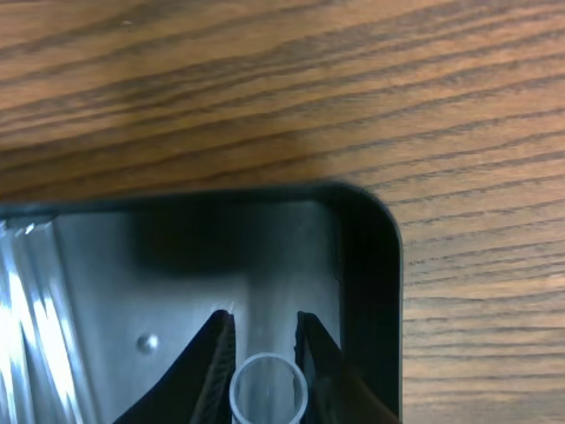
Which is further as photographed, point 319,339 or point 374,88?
point 374,88

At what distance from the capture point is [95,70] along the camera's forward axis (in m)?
0.146

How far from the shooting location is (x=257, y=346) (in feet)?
0.530

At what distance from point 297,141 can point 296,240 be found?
4.0cm

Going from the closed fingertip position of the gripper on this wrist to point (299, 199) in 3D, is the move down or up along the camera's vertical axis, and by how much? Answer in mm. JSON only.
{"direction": "up", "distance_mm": 35}

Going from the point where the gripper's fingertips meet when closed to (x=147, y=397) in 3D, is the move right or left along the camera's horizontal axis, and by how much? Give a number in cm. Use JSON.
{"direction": "left", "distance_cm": 1.9}

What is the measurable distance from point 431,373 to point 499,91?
122 mm

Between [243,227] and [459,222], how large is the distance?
0.296 ft

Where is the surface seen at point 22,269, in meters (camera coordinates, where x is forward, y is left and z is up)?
(0.150, 0.105, -0.023)

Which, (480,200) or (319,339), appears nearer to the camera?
(319,339)

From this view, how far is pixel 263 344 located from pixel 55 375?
8.8 cm

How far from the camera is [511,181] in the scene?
163 mm

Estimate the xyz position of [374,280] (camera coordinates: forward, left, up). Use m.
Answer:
(0.144, -0.034, -0.026)

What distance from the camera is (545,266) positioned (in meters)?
0.168

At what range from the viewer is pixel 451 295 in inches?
6.54

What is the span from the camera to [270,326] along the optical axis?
16.1cm

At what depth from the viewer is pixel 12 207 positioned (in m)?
0.148

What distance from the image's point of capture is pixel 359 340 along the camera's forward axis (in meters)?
0.157

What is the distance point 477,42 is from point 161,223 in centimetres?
14.5

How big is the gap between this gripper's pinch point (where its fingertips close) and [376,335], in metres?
0.064

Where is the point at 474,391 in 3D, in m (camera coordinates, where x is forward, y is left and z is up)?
(0.172, -0.085, -0.080)

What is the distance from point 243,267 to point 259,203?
0.091ft

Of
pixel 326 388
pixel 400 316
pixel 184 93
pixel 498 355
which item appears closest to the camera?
pixel 326 388

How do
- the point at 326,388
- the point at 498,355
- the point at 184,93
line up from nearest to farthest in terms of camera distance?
the point at 326,388
the point at 184,93
the point at 498,355

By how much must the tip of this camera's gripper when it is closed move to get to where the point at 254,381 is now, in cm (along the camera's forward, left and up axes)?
(6.7, 0.8, -4.3)

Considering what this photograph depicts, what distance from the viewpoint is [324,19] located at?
0.494ft
